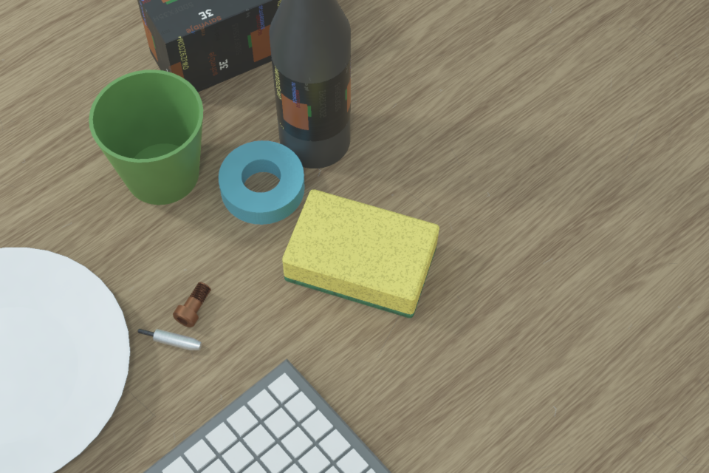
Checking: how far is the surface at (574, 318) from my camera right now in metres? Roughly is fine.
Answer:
Around 0.83 m
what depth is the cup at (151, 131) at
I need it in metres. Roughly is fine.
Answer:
Around 0.89 m
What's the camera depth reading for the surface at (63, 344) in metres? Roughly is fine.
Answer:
Around 0.81 m
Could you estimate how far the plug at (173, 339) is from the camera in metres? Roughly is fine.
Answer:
Around 0.81 m
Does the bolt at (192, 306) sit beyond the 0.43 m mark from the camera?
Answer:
Yes
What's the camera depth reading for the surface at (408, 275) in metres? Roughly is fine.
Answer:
Around 0.81 m
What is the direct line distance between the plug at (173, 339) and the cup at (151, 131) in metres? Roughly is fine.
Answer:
Around 0.19 m
